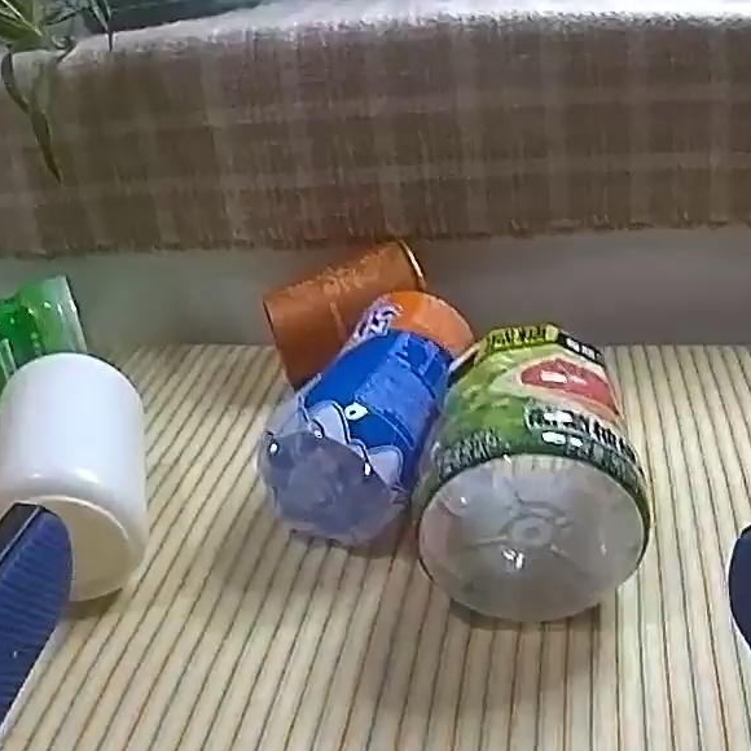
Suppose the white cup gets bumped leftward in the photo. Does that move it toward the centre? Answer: no
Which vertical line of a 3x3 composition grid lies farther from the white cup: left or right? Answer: right
